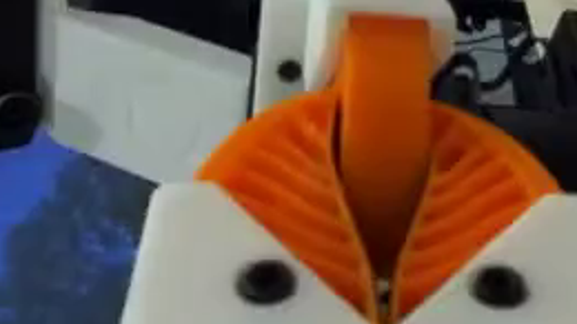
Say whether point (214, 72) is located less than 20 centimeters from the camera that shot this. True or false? False.
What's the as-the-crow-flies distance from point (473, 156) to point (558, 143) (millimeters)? Approx. 277 millimeters.
